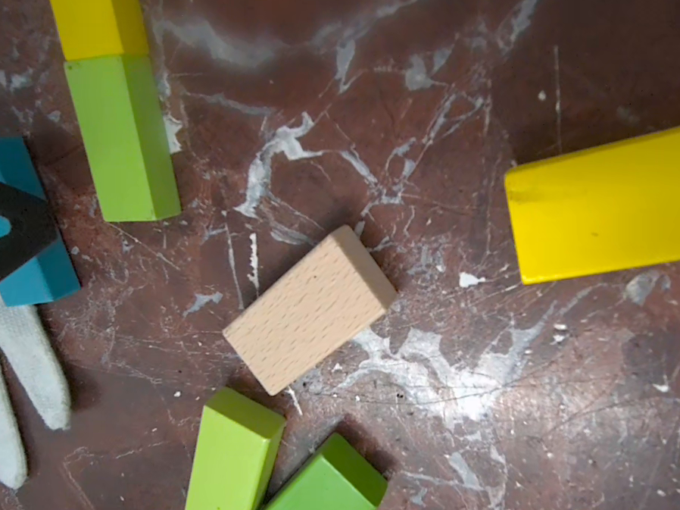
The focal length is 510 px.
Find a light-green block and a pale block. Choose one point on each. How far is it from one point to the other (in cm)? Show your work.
Light-green block: pixel (123, 136), depth ≈ 17.1 cm
Pale block: pixel (311, 307), depth ≈ 17.1 cm
Offset across the image ≈ 8.3 cm
Depth offset = 17.1 - 17.1 = 0.0 cm
Straight-line distance = √(offset across the image² + depth offset²) = √(8.3² + 0.0²) = 8.3 cm
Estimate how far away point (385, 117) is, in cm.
15.7
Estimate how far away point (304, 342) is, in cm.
17.6
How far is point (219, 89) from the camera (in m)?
0.170
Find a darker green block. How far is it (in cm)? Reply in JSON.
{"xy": [321, 504], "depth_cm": 19.9}
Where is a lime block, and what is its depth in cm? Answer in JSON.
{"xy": [234, 463], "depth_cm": 20.6}
